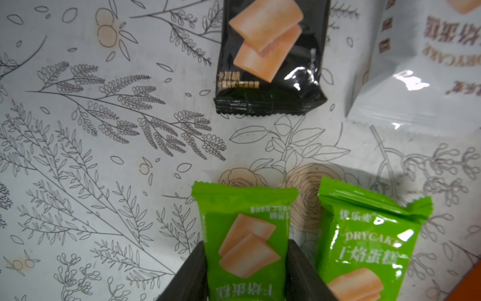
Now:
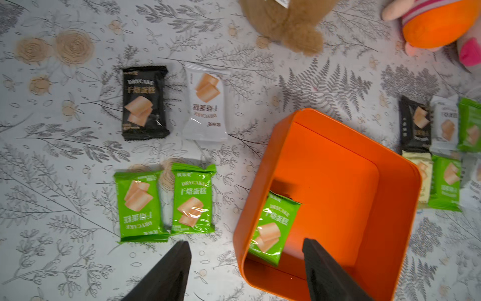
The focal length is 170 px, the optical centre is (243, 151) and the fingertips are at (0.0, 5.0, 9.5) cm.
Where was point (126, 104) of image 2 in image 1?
[232, 17]
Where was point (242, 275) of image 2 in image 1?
out of view
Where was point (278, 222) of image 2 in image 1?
out of view
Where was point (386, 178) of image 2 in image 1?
out of view
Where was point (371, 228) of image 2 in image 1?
out of view
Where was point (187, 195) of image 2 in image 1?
[352, 261]
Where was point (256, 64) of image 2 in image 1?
out of view
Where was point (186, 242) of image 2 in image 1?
out of view
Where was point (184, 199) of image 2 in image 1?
[342, 268]
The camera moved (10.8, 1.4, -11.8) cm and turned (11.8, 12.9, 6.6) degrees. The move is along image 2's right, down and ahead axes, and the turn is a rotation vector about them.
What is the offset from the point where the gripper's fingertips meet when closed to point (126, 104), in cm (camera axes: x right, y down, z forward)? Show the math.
In image 1: (232, 17)
Lens distortion: small
With the camera's turn undone = (232, 17) rotated by (-11.8, -12.9, -6.6) degrees = (184, 66)
Shift in x = 184 − 126 = 58 px
Pixels from centre = 184 − 243 = -59 px
Depth = (focal length × move right − pixels from centre × move ahead) / shift = (170 × 10.8 − (-59) × (-11.8)) / 58 = (1836 − 696.2) / 58 = 1139.8 / 58 = 19.7 cm
Right of the camera ≈ -13.6 cm
Down from the camera ≈ -5.1 cm
From the fingertips = (right, down, depth) − fingertips = (-13.6, -5.1, 19.7) − (0.0, 5.0, 9.5) = (-13.6, -10.1, 10.2) cm
Is that point where the fingertips would close? no
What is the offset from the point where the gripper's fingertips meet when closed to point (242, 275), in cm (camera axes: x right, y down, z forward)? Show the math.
In image 1: out of view, so can't triangulate
Depth ≈ 16.3 cm
Right of the camera ≈ 0.0 cm
Down from the camera ≈ 11.2 cm
From the fingertips = (right, down, depth) − fingertips = (0.0, 11.2, 16.3) − (0.0, 5.0, 9.5) = (0.0, 6.2, 6.8) cm
Is that point where the fingertips would close? no
